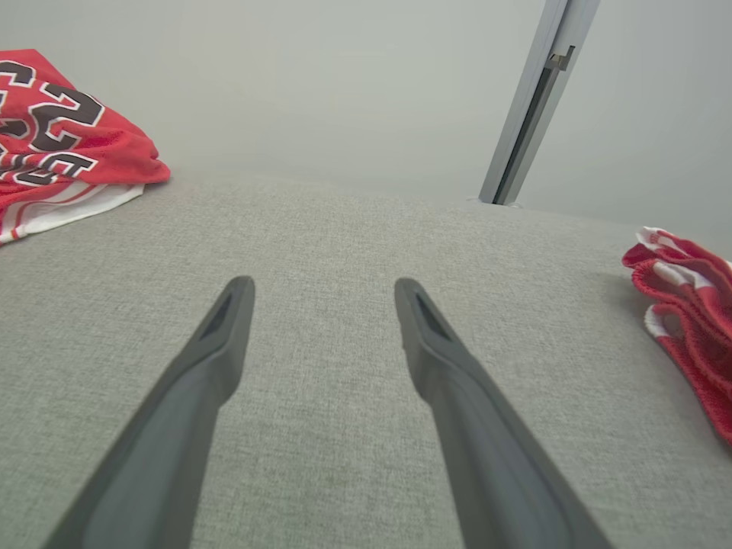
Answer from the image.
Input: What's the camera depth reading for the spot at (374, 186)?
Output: Looks like 27.5 inches.
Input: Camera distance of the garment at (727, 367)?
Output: Around 7.7 inches.
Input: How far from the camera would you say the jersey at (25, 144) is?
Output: The depth is 10.0 inches.
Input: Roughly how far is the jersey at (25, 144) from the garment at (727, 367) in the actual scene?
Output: About 18.5 inches.
